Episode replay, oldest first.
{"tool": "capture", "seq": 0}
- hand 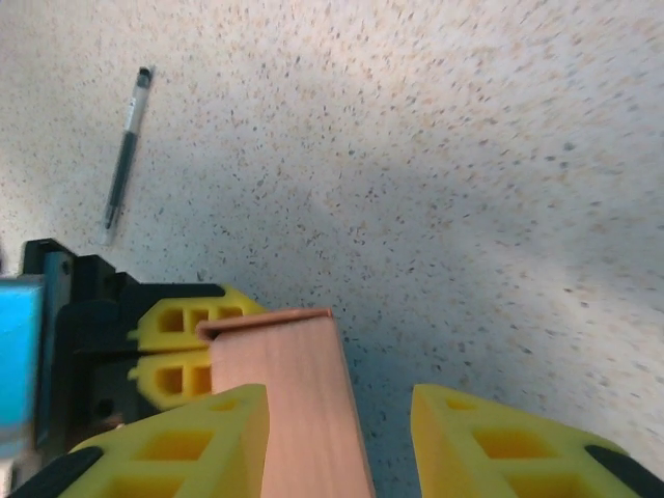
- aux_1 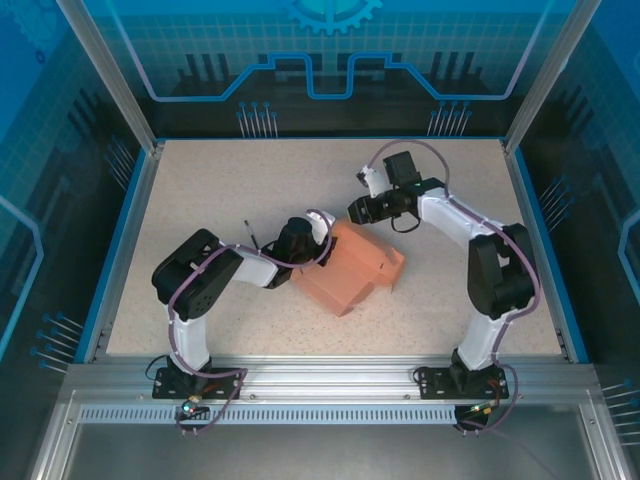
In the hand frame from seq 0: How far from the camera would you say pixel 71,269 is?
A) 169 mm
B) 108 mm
A
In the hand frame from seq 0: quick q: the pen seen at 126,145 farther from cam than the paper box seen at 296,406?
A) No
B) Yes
B
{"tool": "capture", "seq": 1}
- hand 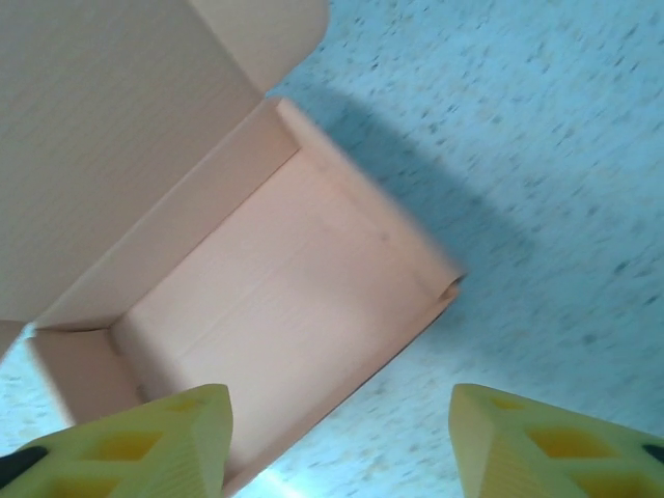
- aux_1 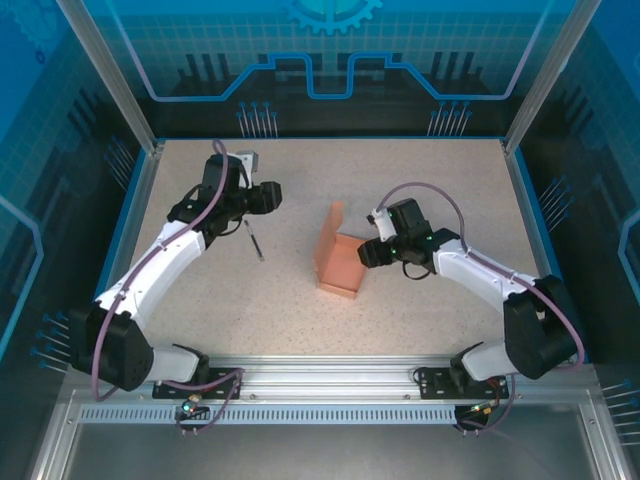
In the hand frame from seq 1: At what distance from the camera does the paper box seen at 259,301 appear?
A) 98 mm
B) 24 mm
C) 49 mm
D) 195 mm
D
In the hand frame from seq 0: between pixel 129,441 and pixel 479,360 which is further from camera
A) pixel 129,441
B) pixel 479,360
B
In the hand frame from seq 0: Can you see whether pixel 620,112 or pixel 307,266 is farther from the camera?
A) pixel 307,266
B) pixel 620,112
A
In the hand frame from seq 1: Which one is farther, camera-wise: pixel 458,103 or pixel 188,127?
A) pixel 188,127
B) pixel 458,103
B
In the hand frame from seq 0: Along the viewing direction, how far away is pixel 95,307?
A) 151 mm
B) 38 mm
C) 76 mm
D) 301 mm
A
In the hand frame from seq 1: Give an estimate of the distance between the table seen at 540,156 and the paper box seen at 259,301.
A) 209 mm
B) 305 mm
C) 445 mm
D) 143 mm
D
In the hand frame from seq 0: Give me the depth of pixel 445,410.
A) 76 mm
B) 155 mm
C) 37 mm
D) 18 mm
A
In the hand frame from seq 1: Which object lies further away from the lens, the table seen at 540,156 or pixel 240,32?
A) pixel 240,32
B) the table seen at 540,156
B
